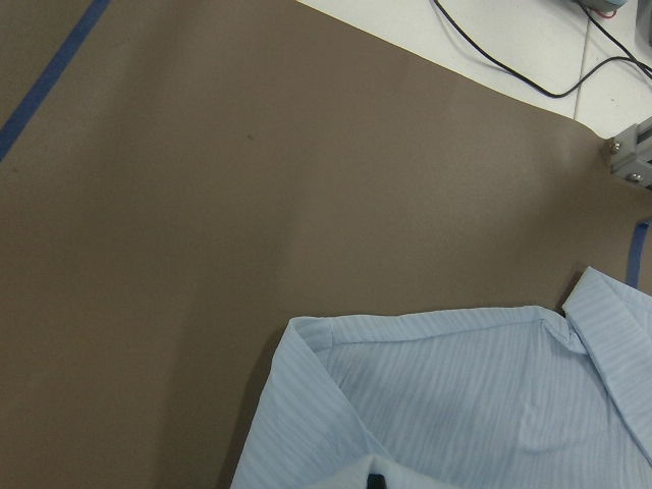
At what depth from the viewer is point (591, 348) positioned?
0.298 m

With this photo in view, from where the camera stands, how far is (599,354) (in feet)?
0.978

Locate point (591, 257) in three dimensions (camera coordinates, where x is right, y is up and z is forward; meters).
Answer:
(0.182, -0.007, 0.325)

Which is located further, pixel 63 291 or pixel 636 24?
pixel 636 24

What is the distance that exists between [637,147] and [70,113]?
36.8 cm

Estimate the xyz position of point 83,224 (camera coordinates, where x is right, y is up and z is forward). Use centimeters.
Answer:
(-13.1, 1.2, 25.4)

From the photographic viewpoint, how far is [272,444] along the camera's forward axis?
240 mm

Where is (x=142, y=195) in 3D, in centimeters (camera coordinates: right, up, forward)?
(-10.4, 2.9, 26.7)

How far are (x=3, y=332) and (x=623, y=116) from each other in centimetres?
59.5

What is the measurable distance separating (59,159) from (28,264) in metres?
0.061

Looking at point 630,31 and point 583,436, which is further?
point 630,31

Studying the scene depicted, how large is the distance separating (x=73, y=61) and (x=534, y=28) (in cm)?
47.8

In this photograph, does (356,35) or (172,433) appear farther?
(356,35)

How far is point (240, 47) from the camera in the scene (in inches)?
12.29

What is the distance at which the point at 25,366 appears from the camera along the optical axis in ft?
0.746

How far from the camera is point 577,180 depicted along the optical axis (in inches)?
13.48

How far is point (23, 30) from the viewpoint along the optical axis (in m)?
0.281

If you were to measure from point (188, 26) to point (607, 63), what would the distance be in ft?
1.572

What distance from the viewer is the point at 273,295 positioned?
26.6 centimetres

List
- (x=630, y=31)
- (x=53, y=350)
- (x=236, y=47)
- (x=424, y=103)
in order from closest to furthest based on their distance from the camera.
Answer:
(x=53, y=350), (x=236, y=47), (x=424, y=103), (x=630, y=31)

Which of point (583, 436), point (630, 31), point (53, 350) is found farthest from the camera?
point (630, 31)

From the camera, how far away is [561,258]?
319mm

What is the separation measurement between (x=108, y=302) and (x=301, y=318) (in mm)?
101
